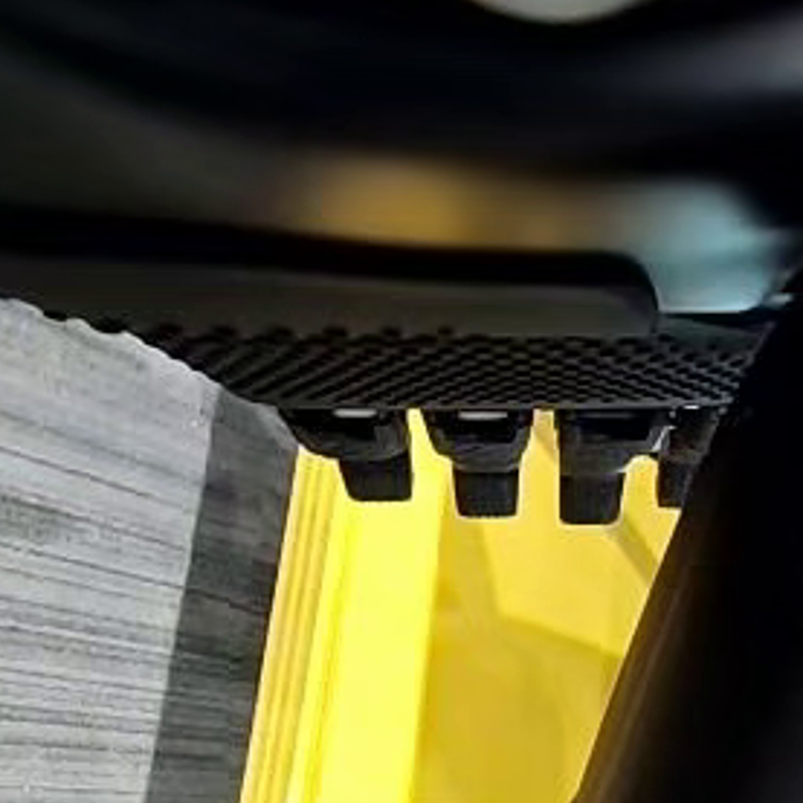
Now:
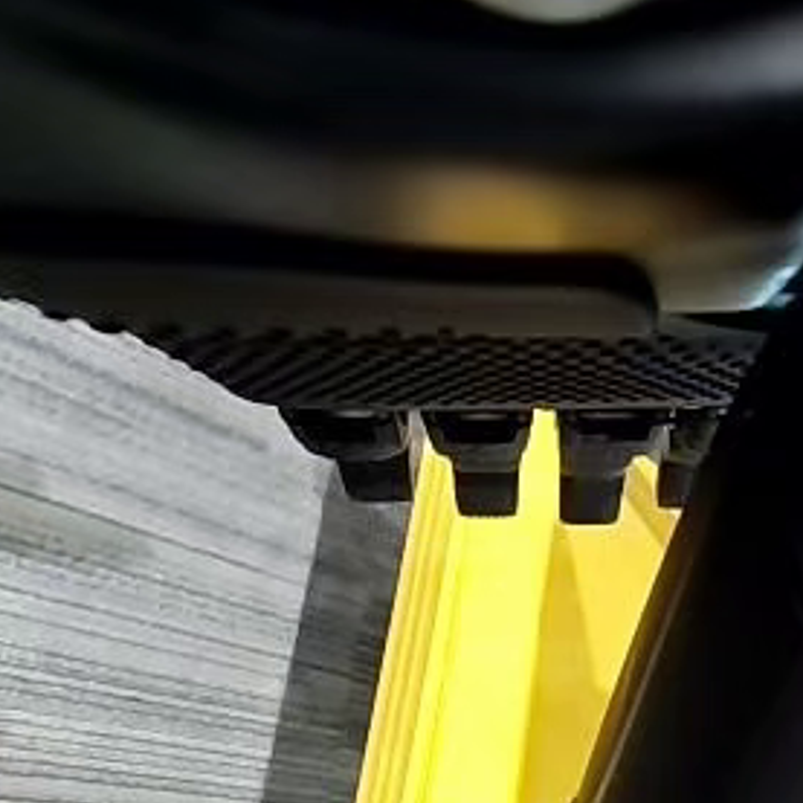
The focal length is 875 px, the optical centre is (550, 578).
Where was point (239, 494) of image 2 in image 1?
[120, 414]
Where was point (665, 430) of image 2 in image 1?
on the gripper
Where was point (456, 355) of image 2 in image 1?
on the gripper
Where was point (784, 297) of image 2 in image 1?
on the gripper
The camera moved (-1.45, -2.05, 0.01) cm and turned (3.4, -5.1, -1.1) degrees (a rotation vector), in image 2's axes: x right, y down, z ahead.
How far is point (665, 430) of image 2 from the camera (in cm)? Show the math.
Match in image 1: it moves with the camera, so can't triangulate
Depth by eye ≈ 13.1 cm
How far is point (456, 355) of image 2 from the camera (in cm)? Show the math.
Match in image 1: it moves with the camera, so can't triangulate
Depth by eye ≈ 7.3 cm
